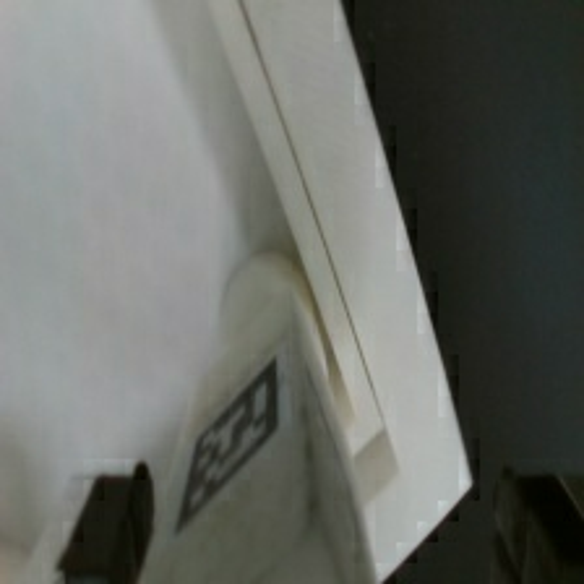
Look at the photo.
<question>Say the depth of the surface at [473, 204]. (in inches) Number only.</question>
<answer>5.8</answer>
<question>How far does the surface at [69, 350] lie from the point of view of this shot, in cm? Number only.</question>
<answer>13.4</answer>
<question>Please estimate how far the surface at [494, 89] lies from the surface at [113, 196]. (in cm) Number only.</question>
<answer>12.5</answer>
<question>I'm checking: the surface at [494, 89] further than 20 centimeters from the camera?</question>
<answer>no</answer>
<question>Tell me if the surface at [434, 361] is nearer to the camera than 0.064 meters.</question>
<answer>no</answer>
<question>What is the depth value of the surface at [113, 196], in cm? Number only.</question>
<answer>12.6</answer>
